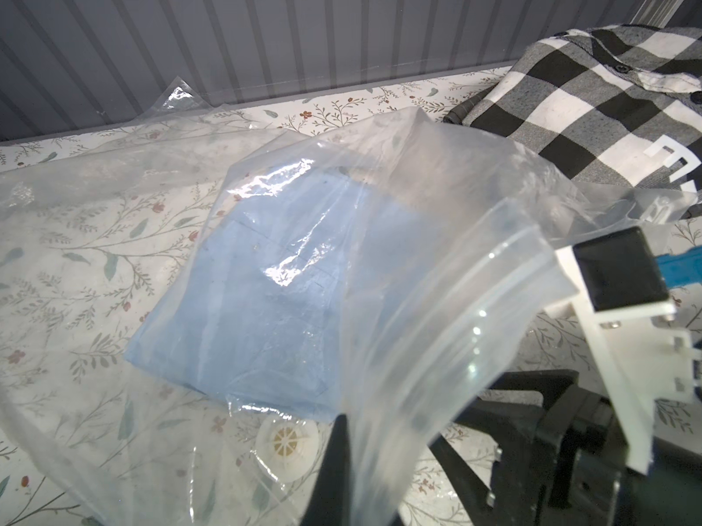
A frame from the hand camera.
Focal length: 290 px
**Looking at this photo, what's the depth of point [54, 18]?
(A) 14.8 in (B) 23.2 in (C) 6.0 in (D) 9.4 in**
A

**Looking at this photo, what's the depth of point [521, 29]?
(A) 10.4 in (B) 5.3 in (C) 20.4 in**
C

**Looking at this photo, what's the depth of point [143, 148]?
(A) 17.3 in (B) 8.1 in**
A

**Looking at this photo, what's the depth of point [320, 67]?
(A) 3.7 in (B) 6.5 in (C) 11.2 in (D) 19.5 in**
D

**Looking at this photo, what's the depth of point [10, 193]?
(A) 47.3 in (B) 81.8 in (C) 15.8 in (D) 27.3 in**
C

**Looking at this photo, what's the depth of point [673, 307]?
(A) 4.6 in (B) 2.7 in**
A

